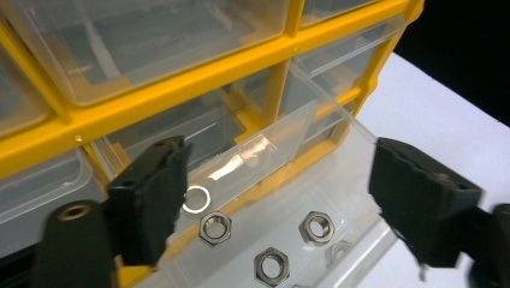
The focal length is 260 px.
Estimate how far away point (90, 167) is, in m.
0.120
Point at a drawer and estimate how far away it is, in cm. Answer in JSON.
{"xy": [111, 45], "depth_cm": 9.9}
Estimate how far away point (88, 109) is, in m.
0.109
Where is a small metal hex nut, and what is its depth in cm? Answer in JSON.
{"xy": [318, 217], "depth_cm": 17.8}
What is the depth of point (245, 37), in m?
0.136
